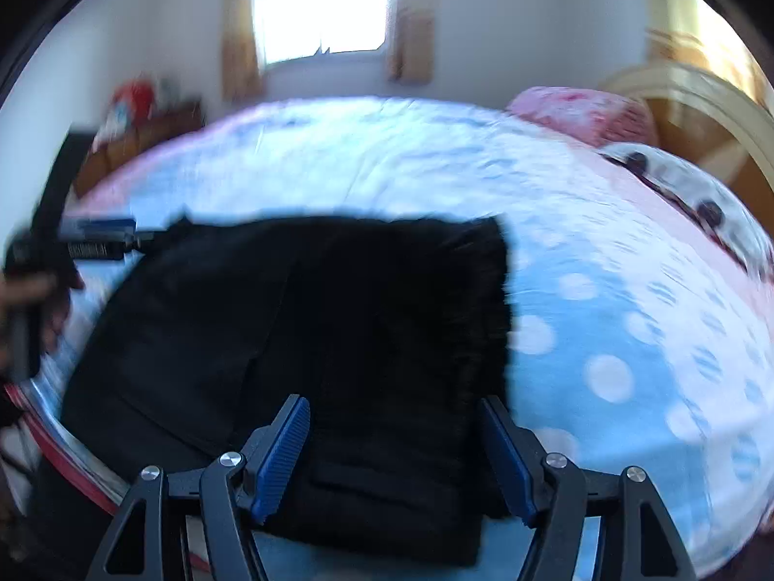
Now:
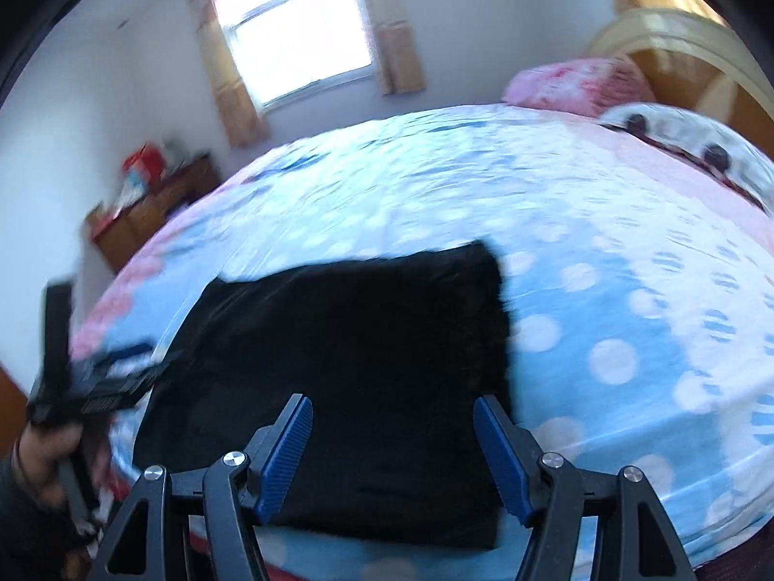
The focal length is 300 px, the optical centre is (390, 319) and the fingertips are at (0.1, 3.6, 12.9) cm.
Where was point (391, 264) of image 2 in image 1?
[391, 225]
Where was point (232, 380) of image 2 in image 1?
[176, 333]
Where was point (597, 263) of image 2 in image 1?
[595, 278]
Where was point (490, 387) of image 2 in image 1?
[488, 386]
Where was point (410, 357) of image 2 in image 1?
[397, 335]
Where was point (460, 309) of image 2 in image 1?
[471, 285]
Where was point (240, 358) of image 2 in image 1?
[189, 308]
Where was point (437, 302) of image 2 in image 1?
[441, 276]
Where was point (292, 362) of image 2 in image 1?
[254, 319]
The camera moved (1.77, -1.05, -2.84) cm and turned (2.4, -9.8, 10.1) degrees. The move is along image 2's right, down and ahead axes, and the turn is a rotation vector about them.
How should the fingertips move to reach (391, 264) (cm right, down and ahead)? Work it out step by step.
Match in image 1: (391, 225)
Lens distortion: small
Without the rotation = (391, 225) rotated by (-2.4, 9.8, -10.1) degrees = (427, 234)
Parallax in x = 427 - 391 = 36 px
Pixels from centre = 427 - 390 = 37 px
Depth = (focal length · move right - pixels from centre · move ahead) / parallax = (300 · 1.77 - 37 · (-2.84)) / 36 = (531 - (-105.08)) / 36 = 636.08 / 36 = 17.7 cm
Right of the camera = (x - centre x) · depth / focal length = (391 - 390) · 17.7 / 300 = 0.1 cm
Down from the camera = (y - centre y) · depth / focal length = (264 - 319) · 17.7 / 300 = -3.2 cm
Offset = (right, down, depth) - fingertips = (0.1, -3.2, 17.7) - (0.1, 3.6, 12.9) = (0.0, -6.8, 4.8) cm
Would the fingertips close on that exact spot? no
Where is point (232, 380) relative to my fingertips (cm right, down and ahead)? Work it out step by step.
Match in image 1: (176, 333)
Lens distortion: too large to triangulate
Estimated depth ≈ 20.7 cm
Right of the camera ≈ -12.3 cm
Down from the camera ≈ 4.7 cm
Offset = (right, down, depth) - fingertips = (-12.3, 4.7, 20.7) - (0.1, 3.6, 12.9) = (-12.4, 1.1, 7.8) cm
Would the fingertips close on that exact spot? no
